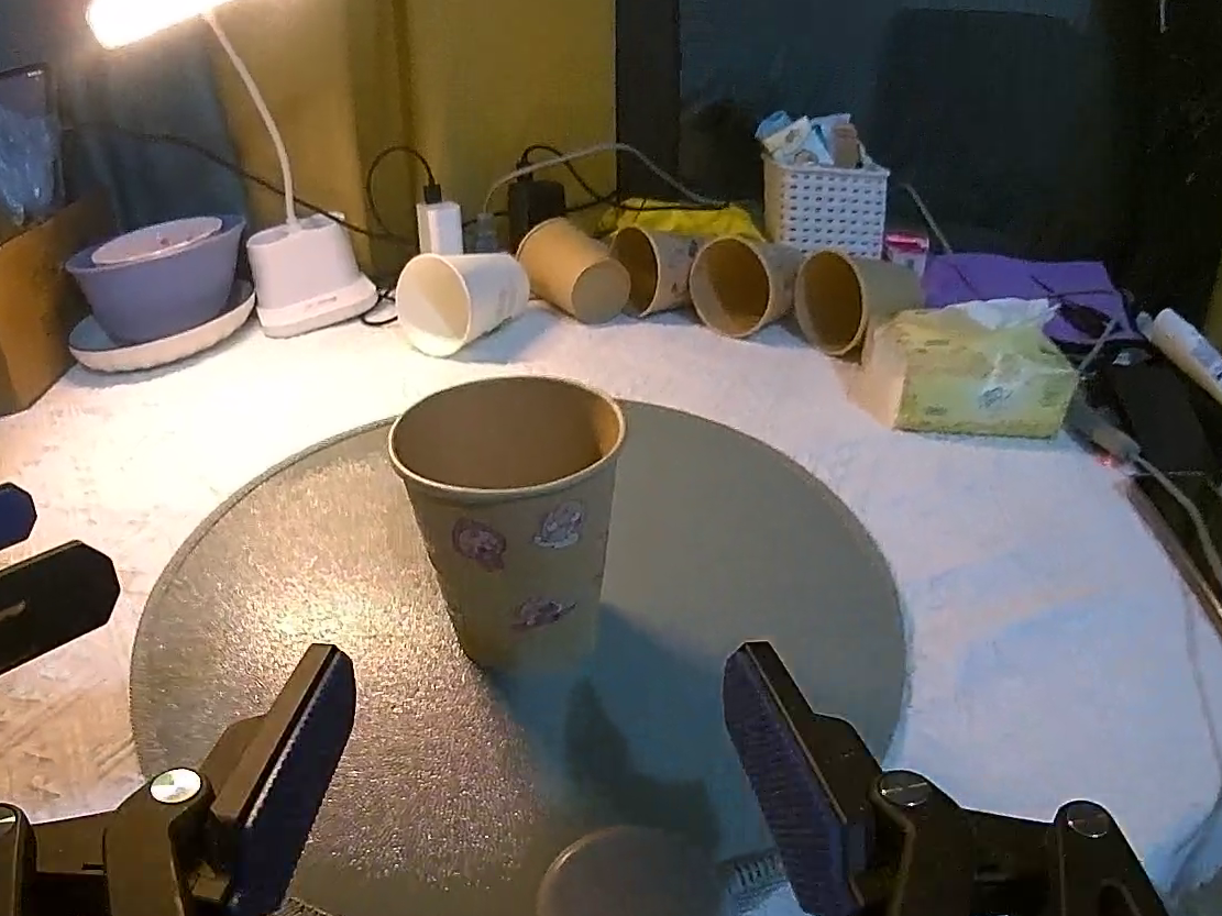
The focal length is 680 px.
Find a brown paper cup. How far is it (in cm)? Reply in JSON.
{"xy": [513, 525], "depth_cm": 18.2}
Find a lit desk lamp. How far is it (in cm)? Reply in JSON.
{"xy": [295, 280], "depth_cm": 54.0}
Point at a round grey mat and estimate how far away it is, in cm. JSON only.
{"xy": [349, 621], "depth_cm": 25.4}
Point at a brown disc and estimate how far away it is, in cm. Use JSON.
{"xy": [625, 897], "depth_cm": 15.0}
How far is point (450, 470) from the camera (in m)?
0.229
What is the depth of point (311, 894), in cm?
15.9
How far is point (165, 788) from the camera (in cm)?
7.1
